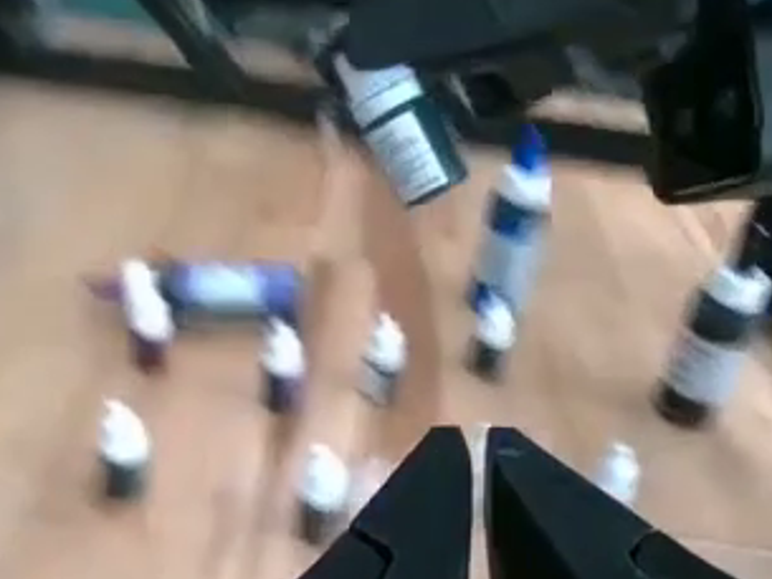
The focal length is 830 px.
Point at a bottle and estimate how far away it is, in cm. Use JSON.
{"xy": [730, 302], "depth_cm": 41.9}
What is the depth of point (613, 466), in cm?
37.4
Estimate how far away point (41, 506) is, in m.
0.36
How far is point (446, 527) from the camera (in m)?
0.08
